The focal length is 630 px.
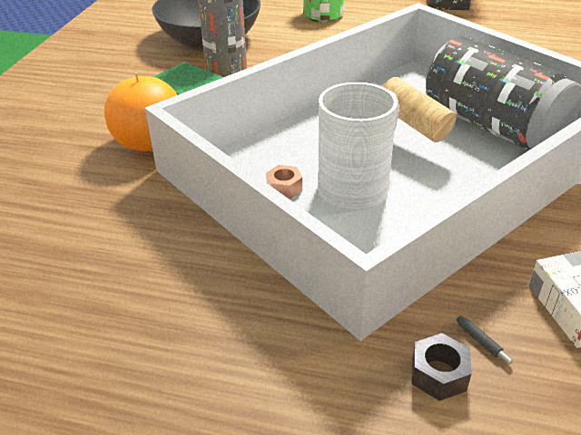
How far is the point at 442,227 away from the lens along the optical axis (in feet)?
1.57

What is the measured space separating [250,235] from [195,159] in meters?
0.09

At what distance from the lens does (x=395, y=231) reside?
1.881 ft

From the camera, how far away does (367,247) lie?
557mm

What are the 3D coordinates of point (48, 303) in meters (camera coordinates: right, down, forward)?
(-0.199, 0.070, 0.516)

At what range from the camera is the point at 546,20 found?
945mm

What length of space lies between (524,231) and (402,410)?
0.23 meters

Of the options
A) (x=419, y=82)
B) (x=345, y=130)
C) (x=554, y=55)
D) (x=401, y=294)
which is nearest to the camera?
(x=401, y=294)

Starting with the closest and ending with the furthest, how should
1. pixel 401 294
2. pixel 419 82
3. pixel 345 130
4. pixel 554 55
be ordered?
pixel 401 294
pixel 345 130
pixel 554 55
pixel 419 82

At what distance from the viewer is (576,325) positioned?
467mm

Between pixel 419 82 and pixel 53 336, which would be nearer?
pixel 53 336

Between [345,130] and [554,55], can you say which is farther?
[554,55]

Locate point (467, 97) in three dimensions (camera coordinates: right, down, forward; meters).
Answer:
(0.187, -0.128, 0.667)

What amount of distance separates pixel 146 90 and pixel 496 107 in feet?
1.17

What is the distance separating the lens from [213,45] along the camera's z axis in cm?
76.7

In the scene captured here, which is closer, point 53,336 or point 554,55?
point 53,336

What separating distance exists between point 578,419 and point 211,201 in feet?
1.14

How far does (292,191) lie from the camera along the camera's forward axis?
610mm

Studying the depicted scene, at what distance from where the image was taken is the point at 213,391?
447mm

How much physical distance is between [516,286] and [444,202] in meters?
0.12

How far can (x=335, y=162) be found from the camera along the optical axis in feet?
1.87

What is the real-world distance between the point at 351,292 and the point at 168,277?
16.8 cm

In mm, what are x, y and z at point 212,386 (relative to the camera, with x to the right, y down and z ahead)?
(-56, 121, 451)
